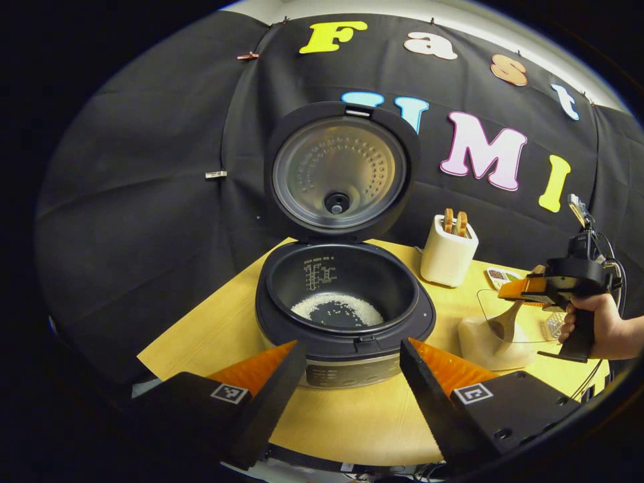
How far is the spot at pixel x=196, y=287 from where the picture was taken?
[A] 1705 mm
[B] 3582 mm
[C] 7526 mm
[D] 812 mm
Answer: [D] 812 mm
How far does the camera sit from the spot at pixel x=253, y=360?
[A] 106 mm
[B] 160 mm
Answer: [A] 106 mm
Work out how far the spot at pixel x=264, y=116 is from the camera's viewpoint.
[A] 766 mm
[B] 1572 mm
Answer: [A] 766 mm
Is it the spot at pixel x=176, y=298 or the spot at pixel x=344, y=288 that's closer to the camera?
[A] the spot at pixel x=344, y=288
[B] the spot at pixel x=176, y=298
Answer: [A] the spot at pixel x=344, y=288
